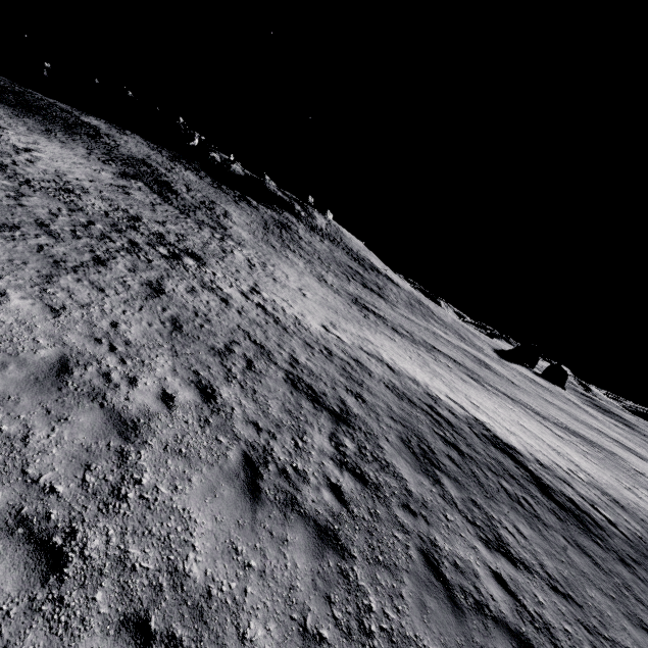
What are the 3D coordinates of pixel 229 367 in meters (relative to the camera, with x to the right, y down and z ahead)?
(-2.70, 1.25, 9.30)

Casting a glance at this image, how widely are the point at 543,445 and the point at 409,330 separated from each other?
796 inches

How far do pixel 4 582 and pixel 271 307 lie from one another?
14.5m

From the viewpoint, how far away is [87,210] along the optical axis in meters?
17.3

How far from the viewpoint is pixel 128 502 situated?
4672 millimetres

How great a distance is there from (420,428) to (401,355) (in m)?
11.0

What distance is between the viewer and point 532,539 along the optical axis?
918 cm

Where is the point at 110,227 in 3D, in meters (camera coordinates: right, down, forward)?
(-10.82, -4.91, 16.58)

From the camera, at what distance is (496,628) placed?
19.6 ft

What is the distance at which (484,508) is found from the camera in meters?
9.38

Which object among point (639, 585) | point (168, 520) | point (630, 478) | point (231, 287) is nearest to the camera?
point (168, 520)

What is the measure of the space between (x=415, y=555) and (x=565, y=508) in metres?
9.12

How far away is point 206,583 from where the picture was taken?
431cm

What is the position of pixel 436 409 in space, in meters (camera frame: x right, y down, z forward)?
(5.15, 3.94, 14.97)

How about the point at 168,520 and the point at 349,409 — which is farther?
the point at 349,409

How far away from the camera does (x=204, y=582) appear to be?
14.1ft

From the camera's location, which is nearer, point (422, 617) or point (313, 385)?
point (422, 617)

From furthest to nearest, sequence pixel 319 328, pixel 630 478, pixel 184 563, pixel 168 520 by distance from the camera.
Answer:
pixel 630 478, pixel 319 328, pixel 168 520, pixel 184 563

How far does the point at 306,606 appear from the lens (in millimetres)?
4691

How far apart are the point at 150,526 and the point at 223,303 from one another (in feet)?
34.2

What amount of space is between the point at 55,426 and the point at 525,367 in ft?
294

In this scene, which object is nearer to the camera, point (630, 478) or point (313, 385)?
point (313, 385)

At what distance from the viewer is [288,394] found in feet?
31.5
